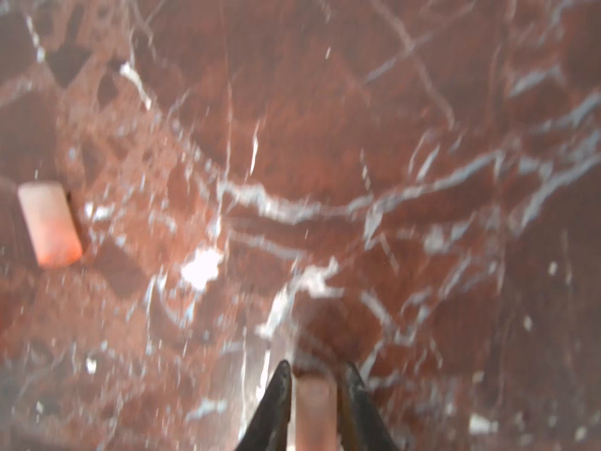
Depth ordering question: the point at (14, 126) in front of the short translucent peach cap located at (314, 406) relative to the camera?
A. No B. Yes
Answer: A
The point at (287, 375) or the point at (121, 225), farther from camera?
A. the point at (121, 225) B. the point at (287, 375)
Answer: A
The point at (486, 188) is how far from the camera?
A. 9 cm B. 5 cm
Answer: A
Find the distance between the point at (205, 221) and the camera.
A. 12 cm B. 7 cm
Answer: A
